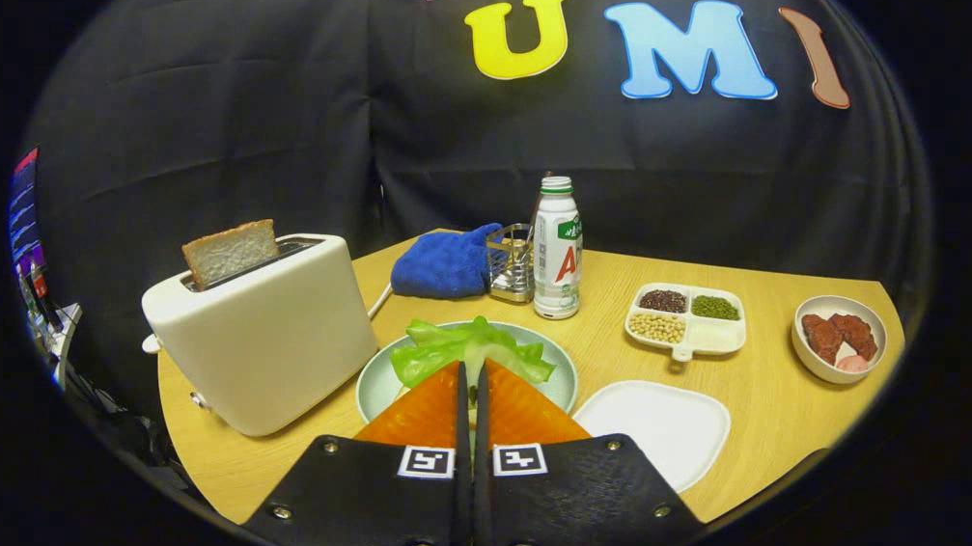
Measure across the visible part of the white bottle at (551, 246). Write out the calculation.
True size ≈ 6.1 cm
Edge pixels: (533, 246), (582, 246)
Size in pixels = 582 - 533 = 49 px
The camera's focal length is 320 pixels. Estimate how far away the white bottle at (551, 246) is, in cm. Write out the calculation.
Distance from the camera = focal length · true size / size in pixels = 320 · 6.1 / 49 = 39.8 cm
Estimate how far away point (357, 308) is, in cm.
31.1
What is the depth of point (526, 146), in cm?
74.7
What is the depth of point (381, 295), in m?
0.499
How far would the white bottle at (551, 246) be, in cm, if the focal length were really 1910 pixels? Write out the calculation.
Distance from the camera = focal length · true size / size in pixels = 1910 · 6.1 / 49 = 237.8 cm
